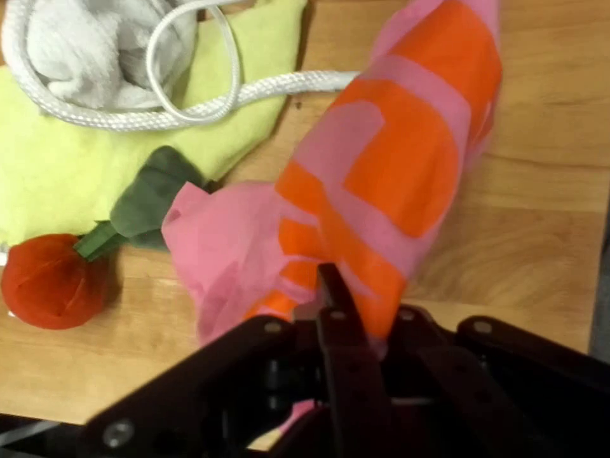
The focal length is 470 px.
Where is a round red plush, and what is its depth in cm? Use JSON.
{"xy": [52, 282], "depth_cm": 35.9}
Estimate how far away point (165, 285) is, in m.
0.418
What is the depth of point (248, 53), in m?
0.353
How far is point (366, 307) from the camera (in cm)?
13.5
